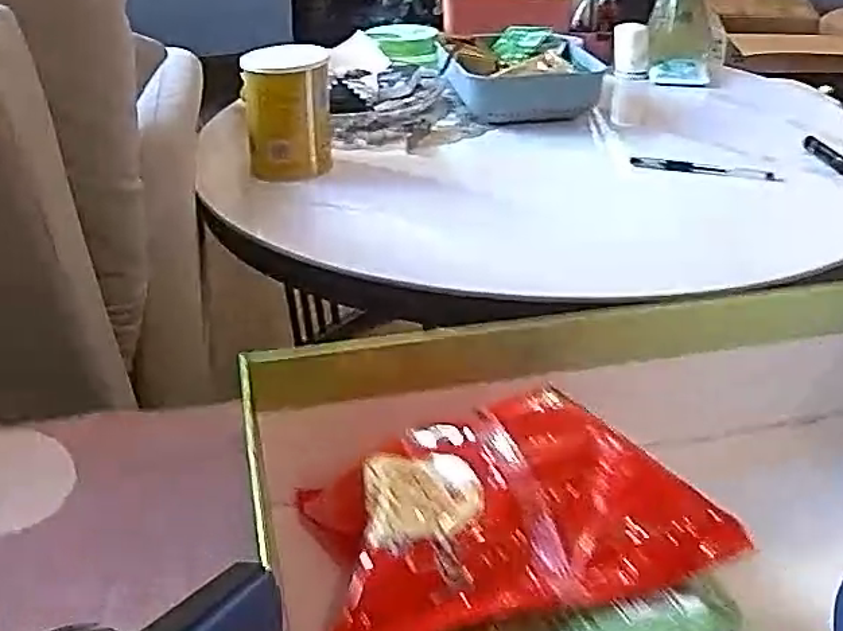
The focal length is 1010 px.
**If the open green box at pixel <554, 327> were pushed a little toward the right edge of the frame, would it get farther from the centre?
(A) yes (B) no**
A

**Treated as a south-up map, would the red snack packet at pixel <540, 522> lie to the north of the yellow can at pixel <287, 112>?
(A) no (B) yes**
B

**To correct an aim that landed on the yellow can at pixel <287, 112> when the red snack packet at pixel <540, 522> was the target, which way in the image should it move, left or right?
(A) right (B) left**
A

